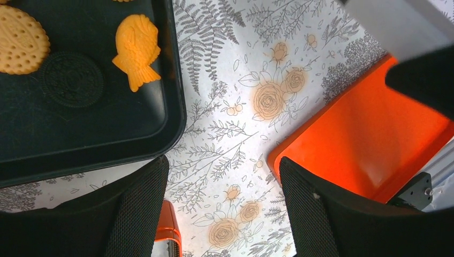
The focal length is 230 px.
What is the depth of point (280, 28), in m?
0.253
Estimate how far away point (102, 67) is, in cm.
20.1
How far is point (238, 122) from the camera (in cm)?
26.1
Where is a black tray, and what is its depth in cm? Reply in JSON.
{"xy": [62, 141], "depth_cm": 20.3}
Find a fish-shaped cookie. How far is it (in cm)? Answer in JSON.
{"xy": [136, 37], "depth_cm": 19.1}
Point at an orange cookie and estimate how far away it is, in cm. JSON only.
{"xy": [24, 39], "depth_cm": 17.0}
